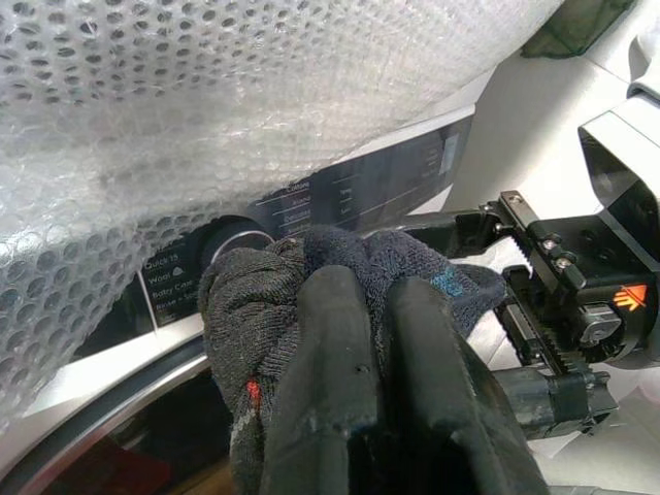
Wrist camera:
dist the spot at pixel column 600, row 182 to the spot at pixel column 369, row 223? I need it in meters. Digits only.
0.265
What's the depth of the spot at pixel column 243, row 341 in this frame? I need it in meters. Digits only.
0.103
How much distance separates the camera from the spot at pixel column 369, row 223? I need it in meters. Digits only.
0.404
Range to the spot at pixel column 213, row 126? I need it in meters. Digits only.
0.168
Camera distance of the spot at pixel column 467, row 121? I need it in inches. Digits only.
16.3
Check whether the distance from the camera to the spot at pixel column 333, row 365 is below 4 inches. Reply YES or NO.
YES.
